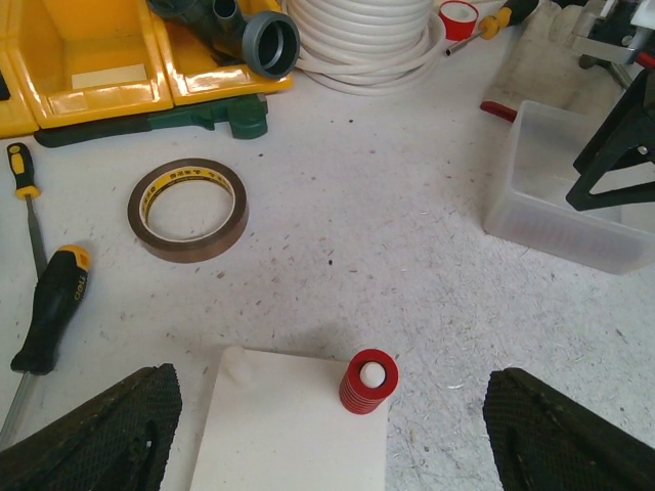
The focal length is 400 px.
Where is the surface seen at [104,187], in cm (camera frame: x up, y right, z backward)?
(5.8, -21.2, -36.6)

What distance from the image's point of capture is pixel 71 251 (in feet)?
0.993

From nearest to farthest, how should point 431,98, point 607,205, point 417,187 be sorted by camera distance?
point 607,205 < point 417,187 < point 431,98

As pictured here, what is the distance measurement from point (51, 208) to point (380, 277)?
0.975 ft

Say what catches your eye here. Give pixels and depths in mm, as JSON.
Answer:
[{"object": "tape roll", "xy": [187, 210], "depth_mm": 360}, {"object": "white plate", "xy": [292, 435], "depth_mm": 264}, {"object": "short red post", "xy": [368, 381], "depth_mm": 226}, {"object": "screwdriver", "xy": [46, 317], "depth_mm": 280}]

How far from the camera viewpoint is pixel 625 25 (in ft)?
0.790

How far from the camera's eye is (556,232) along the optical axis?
0.333m

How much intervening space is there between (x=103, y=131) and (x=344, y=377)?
1.093 ft

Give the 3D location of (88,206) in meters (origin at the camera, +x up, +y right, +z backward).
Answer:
(0.040, -0.221, -0.355)

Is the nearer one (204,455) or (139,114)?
(204,455)

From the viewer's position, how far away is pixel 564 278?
13.76 inches

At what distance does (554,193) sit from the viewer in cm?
39.7

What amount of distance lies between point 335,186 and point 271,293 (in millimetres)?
124

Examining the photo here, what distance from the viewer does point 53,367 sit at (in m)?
0.285

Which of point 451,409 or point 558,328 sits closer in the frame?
point 451,409

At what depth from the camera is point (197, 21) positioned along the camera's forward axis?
36.4cm

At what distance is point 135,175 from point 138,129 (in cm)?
5.4

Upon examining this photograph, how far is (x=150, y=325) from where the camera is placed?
0.305 m
